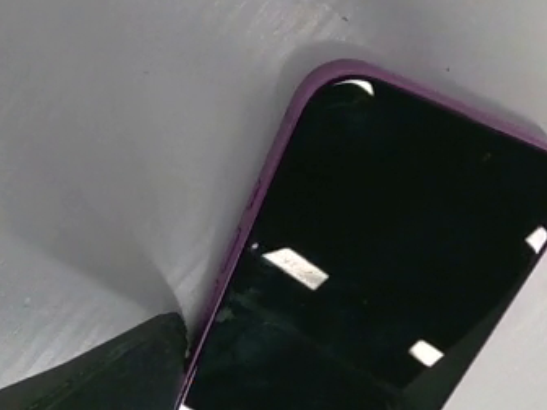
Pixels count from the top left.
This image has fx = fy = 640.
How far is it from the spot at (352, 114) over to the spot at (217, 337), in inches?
2.3
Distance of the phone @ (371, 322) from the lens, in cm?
14.9
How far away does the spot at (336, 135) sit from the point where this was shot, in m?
0.127
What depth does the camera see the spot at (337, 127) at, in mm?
127
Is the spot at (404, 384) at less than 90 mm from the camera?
nope
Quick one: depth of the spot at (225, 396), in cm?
15.4
